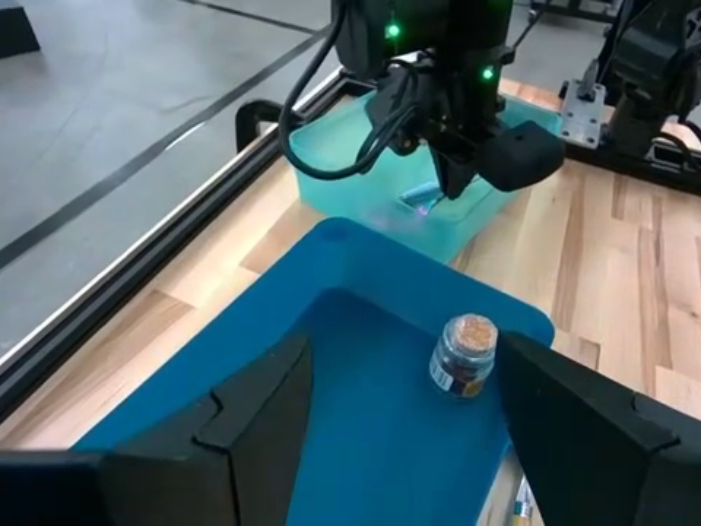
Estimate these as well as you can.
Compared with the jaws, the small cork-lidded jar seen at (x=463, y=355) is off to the right.
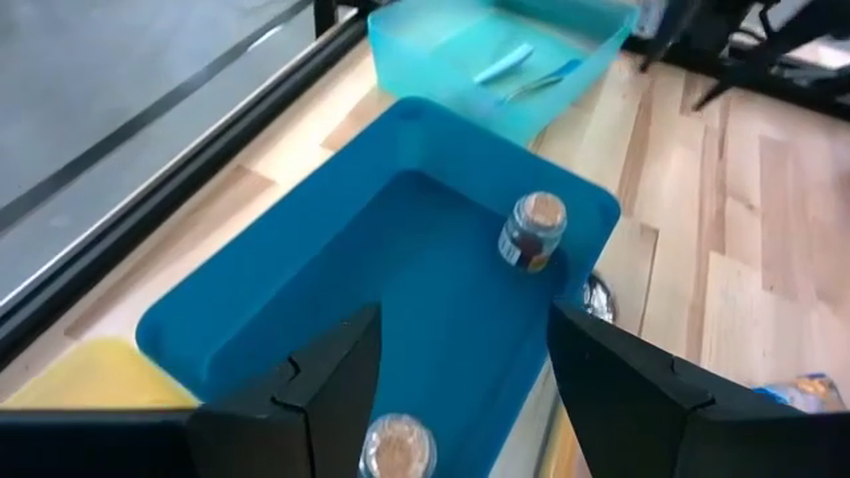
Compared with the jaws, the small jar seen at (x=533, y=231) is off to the right.
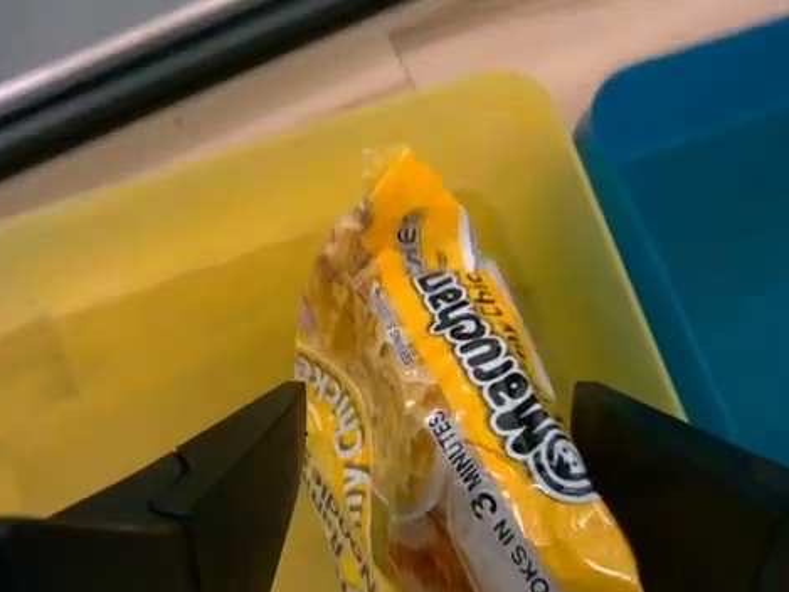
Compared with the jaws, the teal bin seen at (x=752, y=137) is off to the right.
